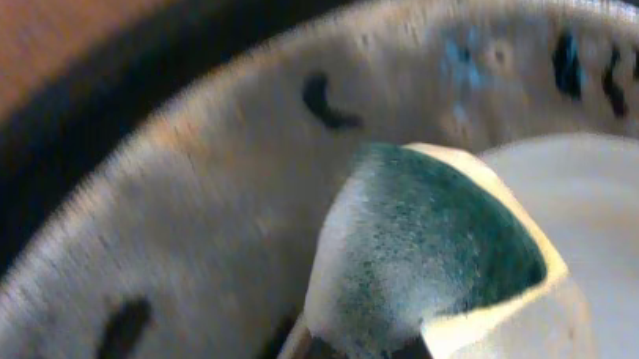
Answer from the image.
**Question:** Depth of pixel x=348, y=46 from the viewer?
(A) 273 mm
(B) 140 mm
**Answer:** B

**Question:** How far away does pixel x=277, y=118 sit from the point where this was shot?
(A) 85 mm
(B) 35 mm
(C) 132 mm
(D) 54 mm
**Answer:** C

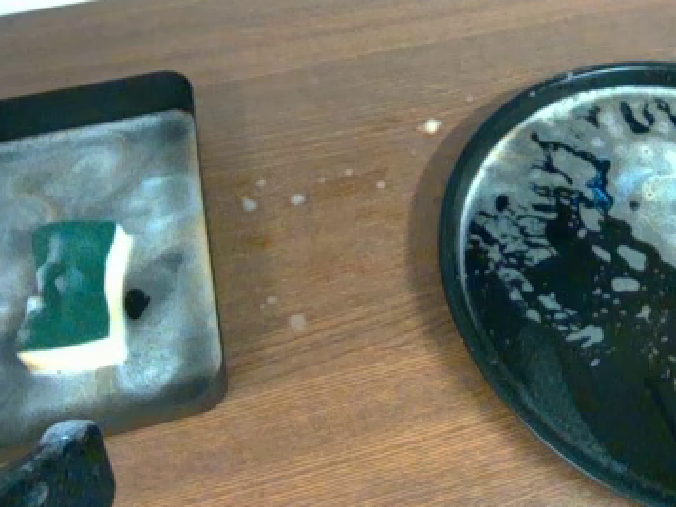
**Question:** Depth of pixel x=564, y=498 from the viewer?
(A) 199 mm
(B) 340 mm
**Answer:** B

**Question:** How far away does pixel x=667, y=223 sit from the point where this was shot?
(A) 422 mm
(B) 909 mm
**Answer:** A

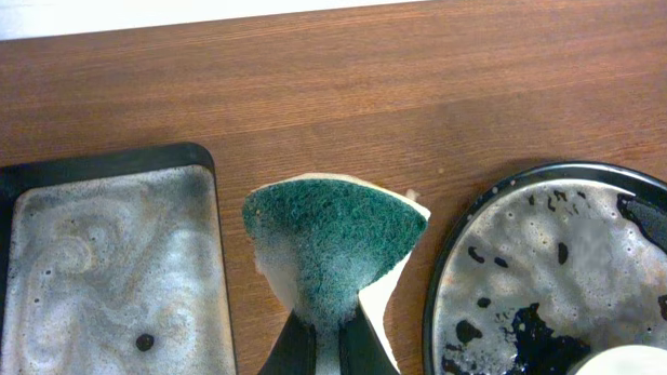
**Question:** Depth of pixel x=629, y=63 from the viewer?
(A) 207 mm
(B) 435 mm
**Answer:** B

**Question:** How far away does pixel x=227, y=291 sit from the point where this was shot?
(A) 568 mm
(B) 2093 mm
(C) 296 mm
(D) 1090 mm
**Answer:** C

